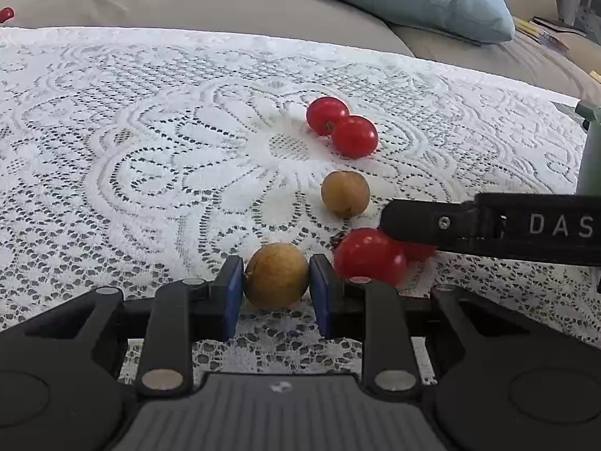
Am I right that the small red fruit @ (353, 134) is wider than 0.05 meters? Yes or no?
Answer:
no
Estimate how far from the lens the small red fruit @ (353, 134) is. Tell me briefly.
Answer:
Around 0.264 meters.
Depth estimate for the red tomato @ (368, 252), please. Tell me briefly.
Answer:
Roughly 0.167 meters.
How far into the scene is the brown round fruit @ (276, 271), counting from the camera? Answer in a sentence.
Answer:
It's roughly 0.139 meters from the lens.
